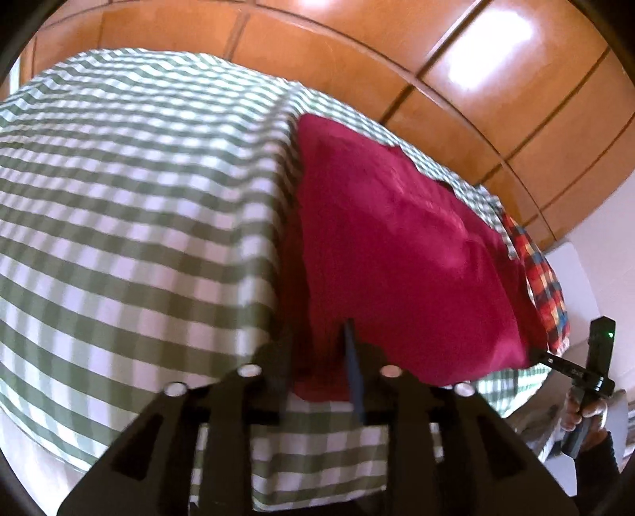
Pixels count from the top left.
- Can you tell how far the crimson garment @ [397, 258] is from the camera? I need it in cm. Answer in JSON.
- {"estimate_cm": 16.6}
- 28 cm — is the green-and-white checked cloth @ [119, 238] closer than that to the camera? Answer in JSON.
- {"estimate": true}
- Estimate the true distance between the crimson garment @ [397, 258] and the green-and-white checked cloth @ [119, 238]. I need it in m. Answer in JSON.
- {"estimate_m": 0.185}
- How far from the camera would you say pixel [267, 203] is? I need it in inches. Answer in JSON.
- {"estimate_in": 6.4}
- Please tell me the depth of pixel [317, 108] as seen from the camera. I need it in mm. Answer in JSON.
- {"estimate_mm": 326}
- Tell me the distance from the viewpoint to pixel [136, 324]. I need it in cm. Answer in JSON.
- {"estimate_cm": 9.5}
